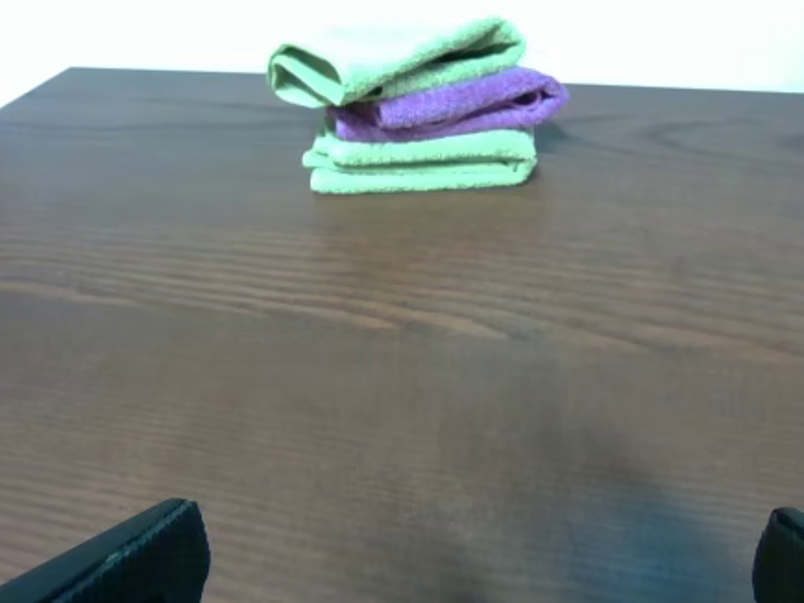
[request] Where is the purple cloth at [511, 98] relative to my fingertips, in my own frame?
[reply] The fingertips need to go 0.024 metres right, 0.029 metres up and 0.368 metres forward.
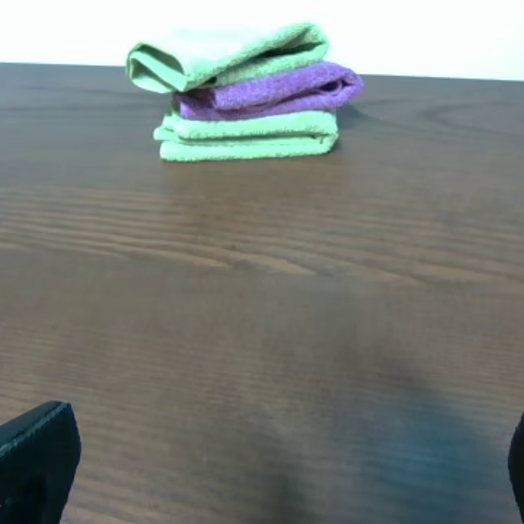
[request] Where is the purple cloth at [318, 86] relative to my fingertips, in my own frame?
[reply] The fingertips need to go 0.024 metres right, 0.029 metres up and 0.367 metres forward.
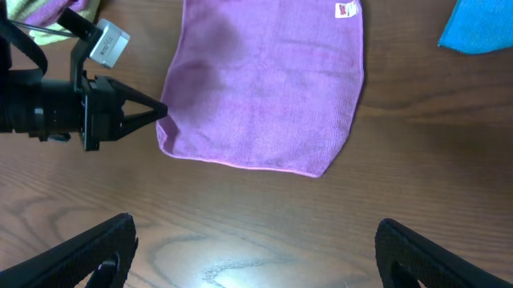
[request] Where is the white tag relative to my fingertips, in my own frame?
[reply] The fingertips need to go 0.125 metres right, 0.086 metres up and 0.335 metres forward.
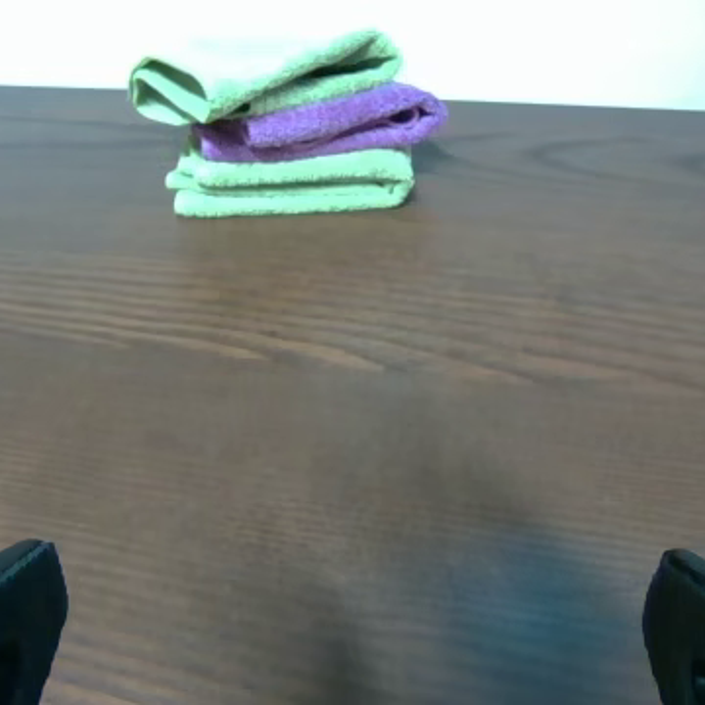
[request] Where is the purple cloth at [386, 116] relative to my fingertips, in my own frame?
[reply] The fingertips need to go 0.024 metres right, 0.029 metres up and 0.368 metres forward.
